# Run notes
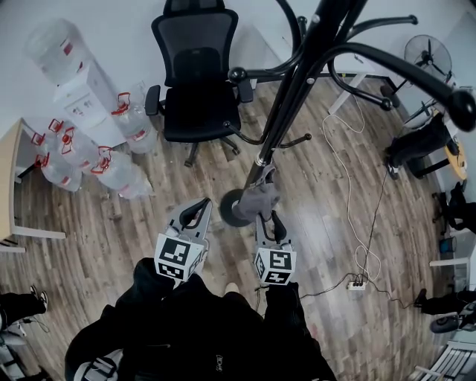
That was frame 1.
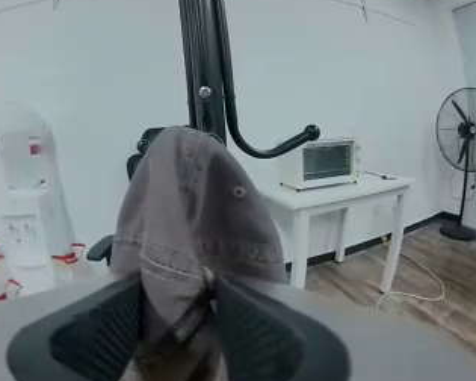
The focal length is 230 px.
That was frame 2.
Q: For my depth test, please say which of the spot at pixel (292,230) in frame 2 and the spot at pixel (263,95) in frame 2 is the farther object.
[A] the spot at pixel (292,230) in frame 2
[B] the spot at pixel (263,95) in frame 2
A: A
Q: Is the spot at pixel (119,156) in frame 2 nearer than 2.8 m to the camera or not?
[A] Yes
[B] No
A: A
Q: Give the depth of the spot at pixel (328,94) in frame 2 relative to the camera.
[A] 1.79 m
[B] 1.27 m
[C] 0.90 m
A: A
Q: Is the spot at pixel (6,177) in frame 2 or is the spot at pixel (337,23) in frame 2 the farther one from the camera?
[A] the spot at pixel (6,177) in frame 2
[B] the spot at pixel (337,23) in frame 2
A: B
